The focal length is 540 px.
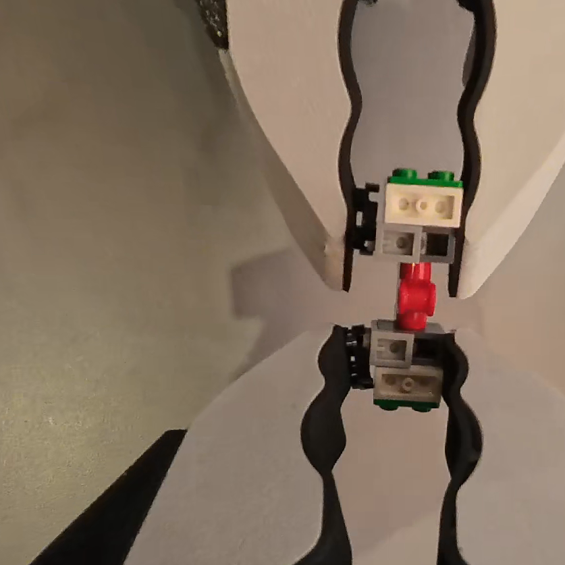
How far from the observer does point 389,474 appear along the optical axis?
223 millimetres

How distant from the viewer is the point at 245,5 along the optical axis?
0.113m

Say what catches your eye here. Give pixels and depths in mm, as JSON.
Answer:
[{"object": "red joint", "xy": [416, 296], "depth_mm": 118}]

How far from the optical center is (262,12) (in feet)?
0.370

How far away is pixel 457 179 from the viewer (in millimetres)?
222

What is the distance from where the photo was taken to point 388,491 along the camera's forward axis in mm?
223

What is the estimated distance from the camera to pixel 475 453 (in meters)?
0.081
